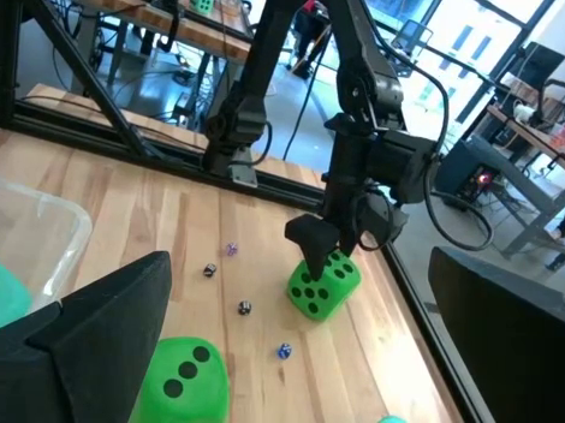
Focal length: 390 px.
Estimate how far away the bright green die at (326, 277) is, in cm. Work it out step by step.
Actual size ≈ 10.1 cm
Opposite edges: (298, 308), (345, 257)
Size in pixels = sqrt((345 - 298)^2 + (308 - 257)^2) = 69 px
Distance from the camera = focal length * actual size / size in pixels = 390 * 10.1 / 69 = 57.1 cm
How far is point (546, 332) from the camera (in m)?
0.07
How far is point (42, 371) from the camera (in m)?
0.06
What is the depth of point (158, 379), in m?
0.34
